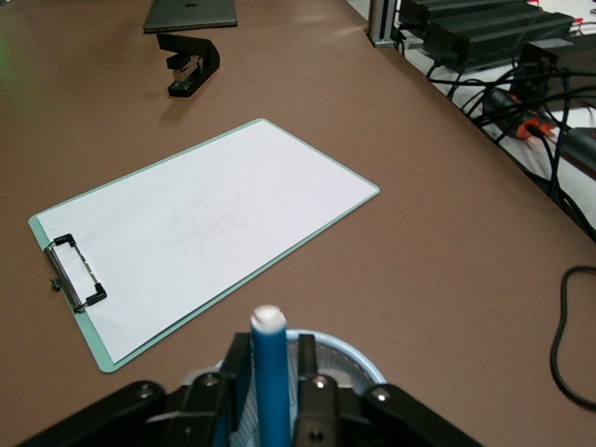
Need depth of the blue marker at x=273, y=381 from the camera. In cm, please. Round it. Leave out the unit.
=> 13
distance the surface at x=366, y=148 and the blue marker at x=273, y=381
In cm, please. Round it. Leave out the unit.
=> 37
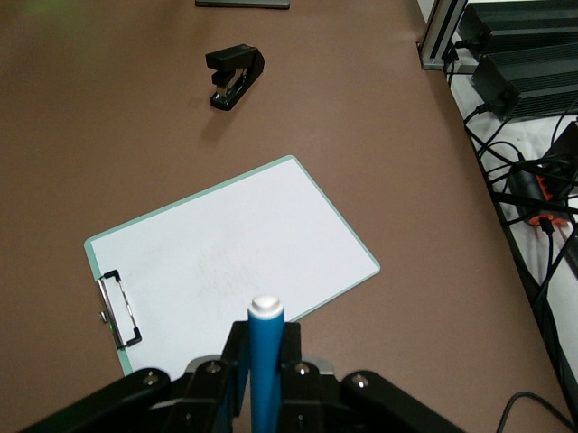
Need depth of the blue marker at x=266, y=361 from the camera. In cm, please. Round it. Leave out the unit.
=> 15
distance the blue marker at x=266, y=361 and the surface at x=243, y=53
In cm, please. Round it. Leave out the unit.
=> 54
